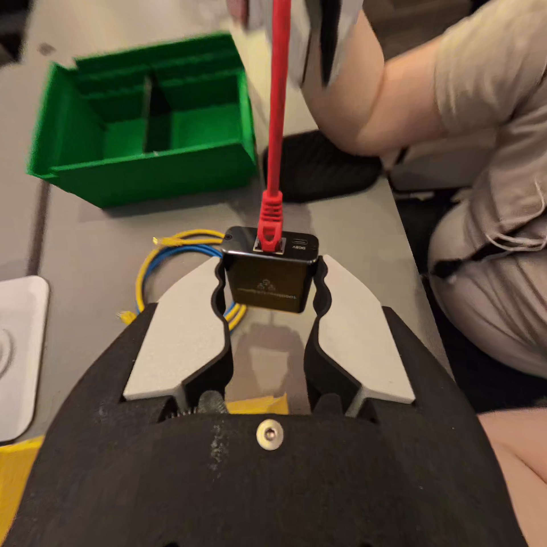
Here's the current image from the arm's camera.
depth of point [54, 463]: 4.8cm
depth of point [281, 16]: 6.9cm
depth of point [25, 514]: 4.1cm
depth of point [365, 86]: 28.1cm
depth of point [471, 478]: 4.7cm
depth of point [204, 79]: 39.2cm
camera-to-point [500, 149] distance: 28.8cm
